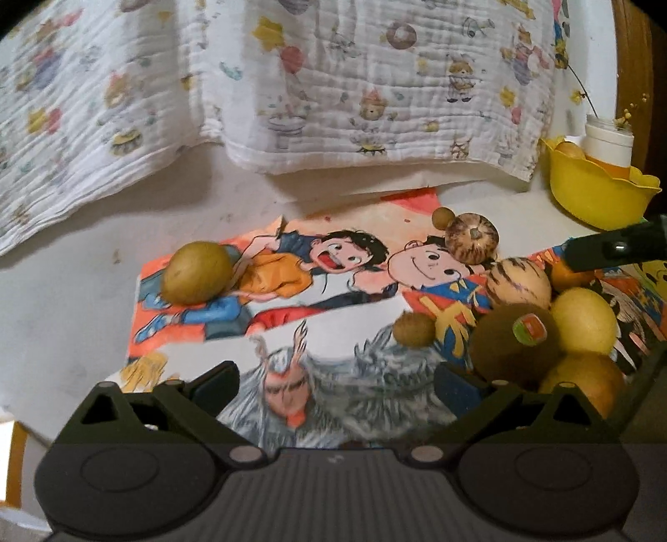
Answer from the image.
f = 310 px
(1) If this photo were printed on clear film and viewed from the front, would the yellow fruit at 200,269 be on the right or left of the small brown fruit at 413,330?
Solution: left
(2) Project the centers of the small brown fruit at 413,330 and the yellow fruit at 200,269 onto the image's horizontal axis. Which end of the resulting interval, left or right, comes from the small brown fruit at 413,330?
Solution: right
